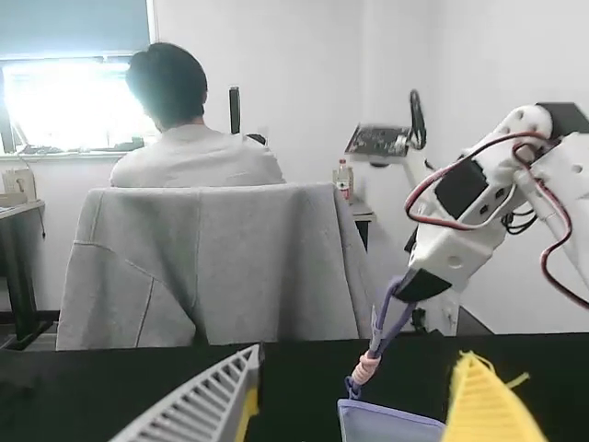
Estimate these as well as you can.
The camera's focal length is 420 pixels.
<question>Distance of the surface at (127,33) relative to the surface at (306,173)? [feet] Reply in plain English.</question>
<answer>Straight line: 4.1 ft.</answer>
<question>Give the 3D distance separating the surface at (527,352) and the surface at (82,110). [feet] Reply in plain English.</question>
<answer>Just about 8.5 ft.</answer>
<question>Which lies at a shorter distance from the camera: the surface at (513,352) or the surface at (82,110)? Reply in plain English.</question>
<answer>The surface at (513,352) is the nearer one.</answer>
<question>How far away from the viewer does the surface at (72,144) sit? [feet] Reply in plain English.</question>
<answer>Roughly 8.3 ft.</answer>
<question>What distance separates the surface at (306,173) from the camera? [feet] Reply in plain English.</question>
<answer>7.7 ft, roughly.</answer>
<question>The surface at (72,144) is how far from the surface at (513,352)? [feet] Reply in plain English.</question>
<answer>It comes to 8.5 ft.</answer>
<question>Depth estimate for the surface at (51,179), please. [feet] Reply in plain English.</question>
<answer>8.3 ft from the camera.</answer>
